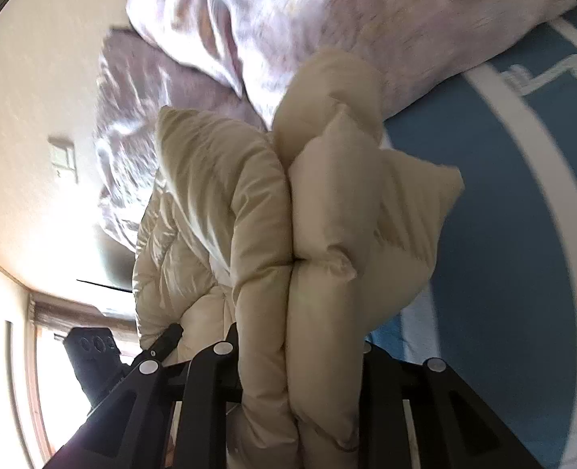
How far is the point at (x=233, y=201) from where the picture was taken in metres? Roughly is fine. Roughly 0.08 metres.
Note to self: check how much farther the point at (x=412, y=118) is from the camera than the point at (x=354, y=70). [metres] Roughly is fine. Roughly 0.11 metres.
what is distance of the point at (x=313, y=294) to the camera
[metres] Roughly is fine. Roughly 0.06 metres.
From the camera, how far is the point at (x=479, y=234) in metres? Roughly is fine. Roughly 0.13 metres.
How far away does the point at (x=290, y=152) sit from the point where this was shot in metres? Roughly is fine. Roughly 0.09 metres.
